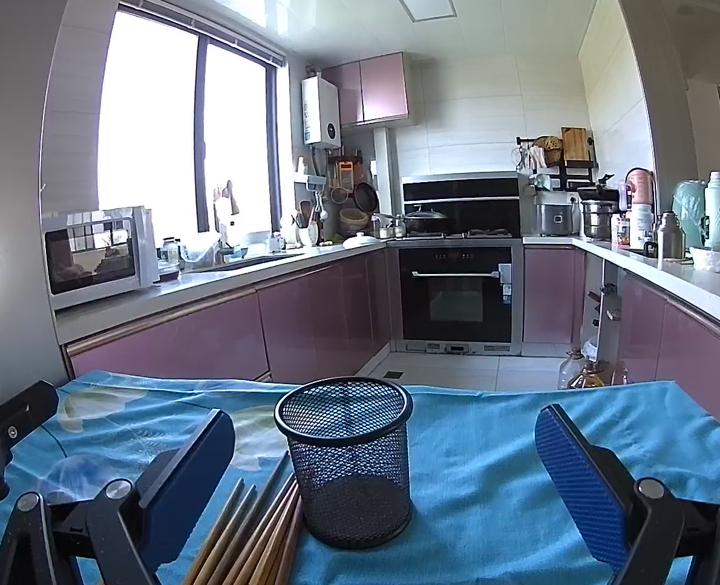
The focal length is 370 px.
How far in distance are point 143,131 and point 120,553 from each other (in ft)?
6.256

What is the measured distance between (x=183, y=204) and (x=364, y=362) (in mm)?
1391

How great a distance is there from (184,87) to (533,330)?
2.594 metres

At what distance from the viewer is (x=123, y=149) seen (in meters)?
1.345

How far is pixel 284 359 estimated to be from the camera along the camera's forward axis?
4.735ft

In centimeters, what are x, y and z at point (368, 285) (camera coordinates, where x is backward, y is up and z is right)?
(-231.7, 4.1, 5.4)

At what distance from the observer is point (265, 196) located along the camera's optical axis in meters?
2.492

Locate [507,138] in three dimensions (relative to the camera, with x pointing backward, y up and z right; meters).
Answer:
(-2.568, 1.216, 1.130)

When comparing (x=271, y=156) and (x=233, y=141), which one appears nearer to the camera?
(x=233, y=141)

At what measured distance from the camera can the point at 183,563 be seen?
0.190 m

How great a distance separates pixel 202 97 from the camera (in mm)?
1782

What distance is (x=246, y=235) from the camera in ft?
6.536

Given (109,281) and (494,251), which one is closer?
(109,281)

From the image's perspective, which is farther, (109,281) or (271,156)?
(271,156)

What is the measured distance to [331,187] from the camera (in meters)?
2.855

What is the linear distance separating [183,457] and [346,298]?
6.324 feet

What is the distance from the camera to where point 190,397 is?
1.487 feet

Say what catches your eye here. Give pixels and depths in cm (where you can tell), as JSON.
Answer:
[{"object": "blue flowered cloth", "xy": [502, 526], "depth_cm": 21.1}, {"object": "black mesh cup", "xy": [348, 472]}]
